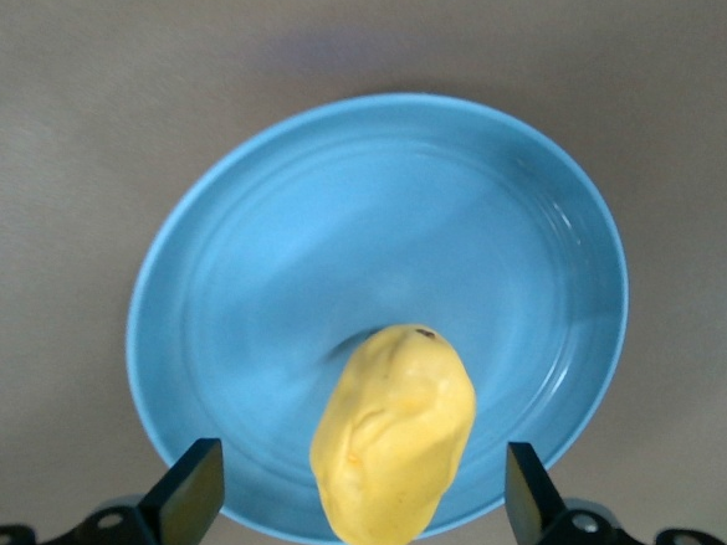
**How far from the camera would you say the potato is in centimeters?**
Around 17 cm.

